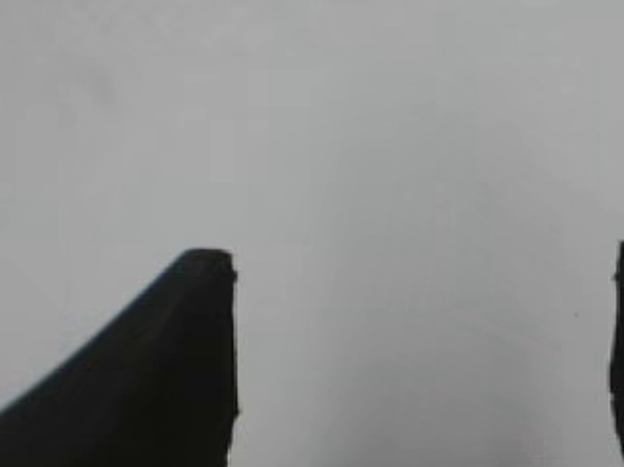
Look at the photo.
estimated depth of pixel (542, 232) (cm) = 39.1
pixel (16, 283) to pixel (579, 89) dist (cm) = 24.9
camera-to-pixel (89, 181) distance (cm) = 40.6
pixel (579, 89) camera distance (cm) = 42.7
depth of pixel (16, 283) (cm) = 38.4
